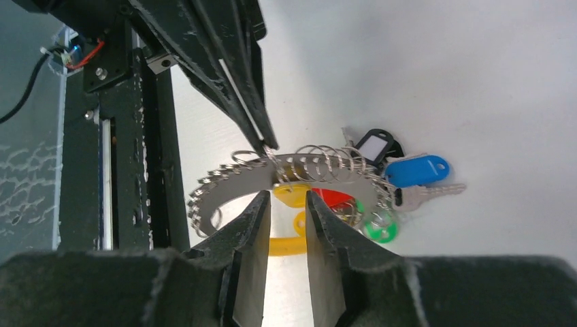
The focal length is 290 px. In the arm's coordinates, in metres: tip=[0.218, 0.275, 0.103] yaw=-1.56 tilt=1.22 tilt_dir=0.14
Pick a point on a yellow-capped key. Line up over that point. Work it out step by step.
Yellow-capped key: pixel (291, 197)
Spot straight below the gripper: (329, 219)
Gap right in the picture: about -0.012 m
Gap up in the picture: about 0.008 m
Picture right, in the arm's axes = (cos(yaw), sin(yaw)) = (cos(-1.56), sin(-1.56)) = (0.011, -1.000)
Picture up, in the arm's axes = (-sin(yaw), cos(yaw)) = (1.000, 0.011)
Move = gap right * picture right + gap up * picture up = -0.012 * (0.011, -1.000) + 0.008 * (1.000, 0.011) = (0.008, 0.012) m
Target = tip + move = (0.218, 0.275) + (0.008, 0.012) = (0.226, 0.287) m
Distance to move = sqrt(0.008^2 + 0.012^2) = 0.014 m
Lined up already (within 0.02 m)? 0.014 < 0.02, so yes
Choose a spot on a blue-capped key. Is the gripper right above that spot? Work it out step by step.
Blue-capped key: pixel (425, 169)
Spot straight below the gripper: (329, 219)
Gap right in the picture: about 0.074 m
Gap up in the picture: about 0.029 m
Picture right, in the arm's axes = (cos(yaw), sin(yaw)) = (cos(-1.56), sin(-1.56)) = (0.011, -1.000)
Picture up, in the arm's axes = (-sin(yaw), cos(yaw)) = (1.000, 0.011)
Move = gap right * picture right + gap up * picture up = 0.074 * (0.011, -1.000) + 0.029 * (1.000, 0.011) = (0.030, -0.074) m
Target = tip + move = (0.218, 0.275) + (0.030, -0.074) = (0.248, 0.201) m
Distance to move = sqrt(0.030^2 + (-0.074)^2) = 0.080 m
Lined up (within 0.02 m)? 0.080 >= 0.02, so no
